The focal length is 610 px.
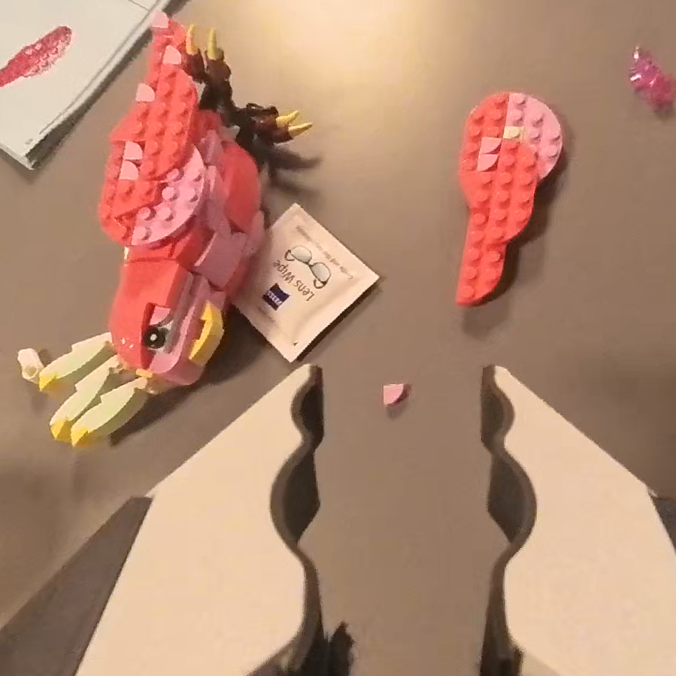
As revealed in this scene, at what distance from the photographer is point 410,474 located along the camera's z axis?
222 mm

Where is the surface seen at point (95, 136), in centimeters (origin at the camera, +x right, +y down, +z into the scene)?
(-11.2, -9.1, 32.6)

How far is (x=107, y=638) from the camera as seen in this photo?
0.232 ft

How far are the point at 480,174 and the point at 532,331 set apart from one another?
6.7 cm

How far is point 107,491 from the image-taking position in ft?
0.831

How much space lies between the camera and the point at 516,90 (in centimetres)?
27.4

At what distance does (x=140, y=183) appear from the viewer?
24.2cm

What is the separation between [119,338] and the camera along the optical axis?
0.245m

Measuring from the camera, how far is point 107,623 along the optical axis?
0.239 ft

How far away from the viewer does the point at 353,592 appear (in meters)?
0.211

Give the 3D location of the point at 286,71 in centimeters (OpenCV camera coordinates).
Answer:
(-2.1, -11.9, 31.0)

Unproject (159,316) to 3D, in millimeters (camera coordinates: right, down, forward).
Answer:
(-64, -5, 238)

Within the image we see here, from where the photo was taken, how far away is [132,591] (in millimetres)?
77
